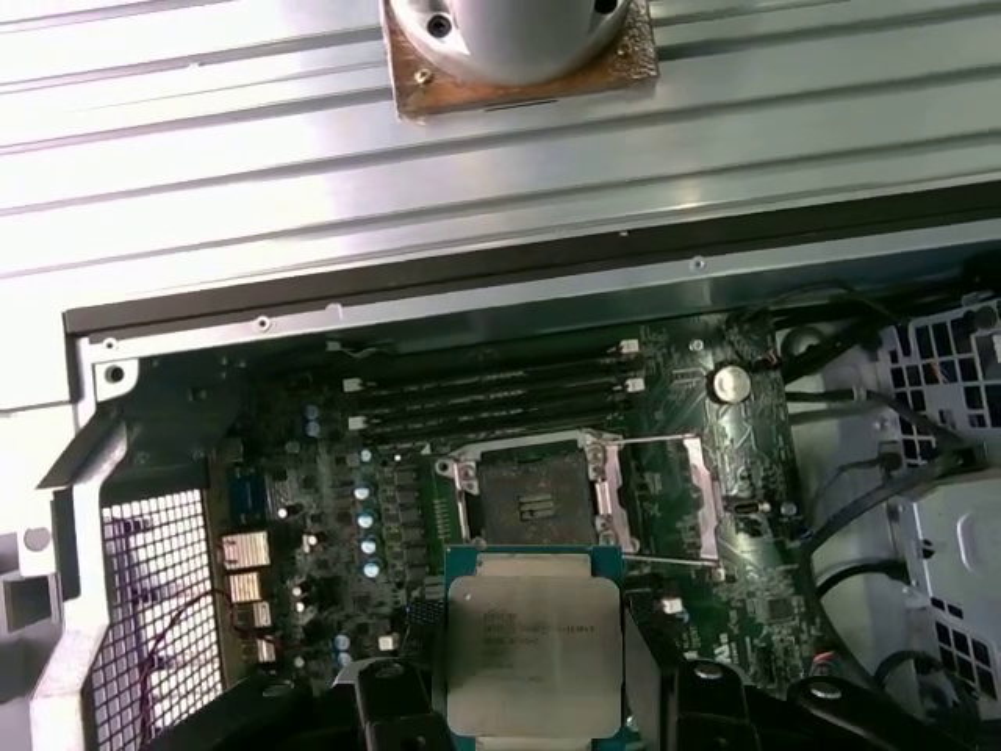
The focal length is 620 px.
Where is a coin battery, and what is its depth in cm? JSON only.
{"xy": [729, 382], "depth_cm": 33.4}
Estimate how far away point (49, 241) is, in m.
0.377
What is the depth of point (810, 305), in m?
0.357
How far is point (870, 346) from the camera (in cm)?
35.5
